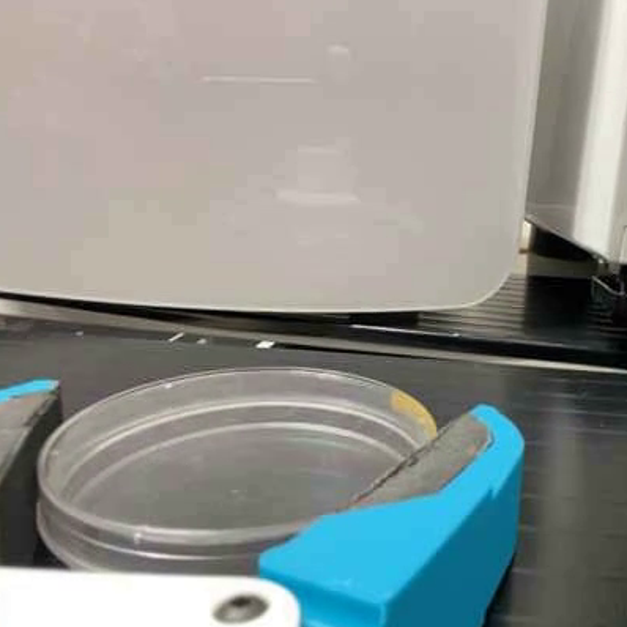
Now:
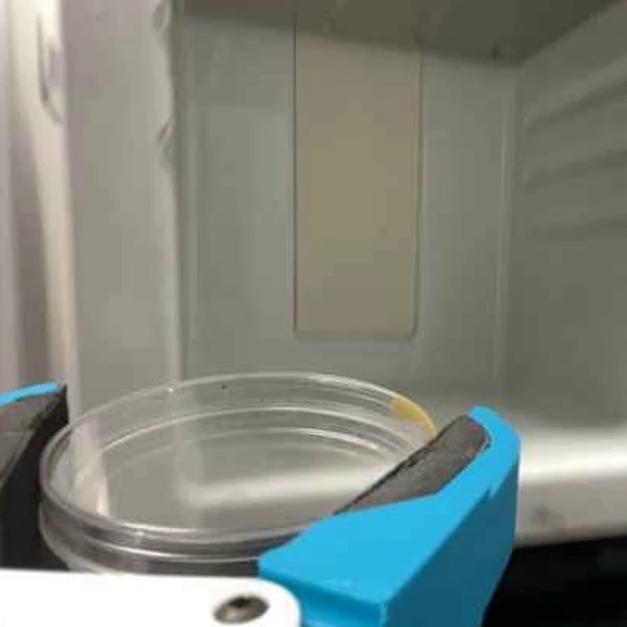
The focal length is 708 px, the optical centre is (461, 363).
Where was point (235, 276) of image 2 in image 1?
hidden
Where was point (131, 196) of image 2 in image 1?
out of view
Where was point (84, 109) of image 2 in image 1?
out of view
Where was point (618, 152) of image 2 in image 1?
out of view
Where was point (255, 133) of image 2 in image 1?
out of view
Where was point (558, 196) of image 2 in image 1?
out of view
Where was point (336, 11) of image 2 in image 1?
out of view
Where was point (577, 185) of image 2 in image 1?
out of view
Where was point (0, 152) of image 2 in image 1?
out of view
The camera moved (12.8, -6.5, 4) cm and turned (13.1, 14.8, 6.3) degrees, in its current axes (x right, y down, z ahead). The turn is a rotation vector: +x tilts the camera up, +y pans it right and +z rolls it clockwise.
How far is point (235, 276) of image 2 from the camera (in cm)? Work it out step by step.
Same point in image 1: hidden, so can't triangulate
Depth ≈ 54.8 cm
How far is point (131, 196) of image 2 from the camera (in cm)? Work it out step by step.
Same point in image 1: out of view, so can't triangulate
Depth ≈ 27.0 cm
